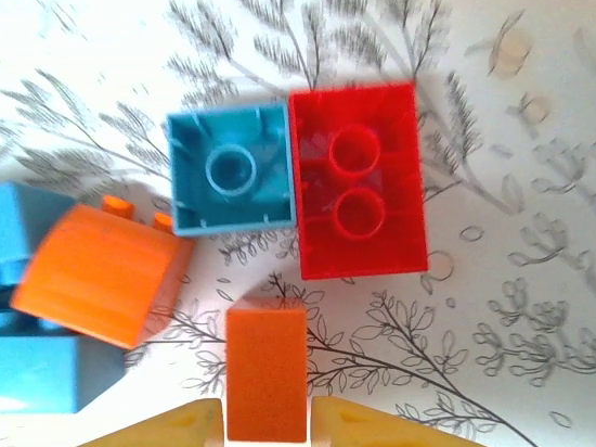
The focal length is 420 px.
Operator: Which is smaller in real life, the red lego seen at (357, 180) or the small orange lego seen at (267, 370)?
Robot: The small orange lego.
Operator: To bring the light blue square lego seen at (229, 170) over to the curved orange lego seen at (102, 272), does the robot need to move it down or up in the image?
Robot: Down.
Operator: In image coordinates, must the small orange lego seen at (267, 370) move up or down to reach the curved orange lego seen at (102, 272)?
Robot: Up.
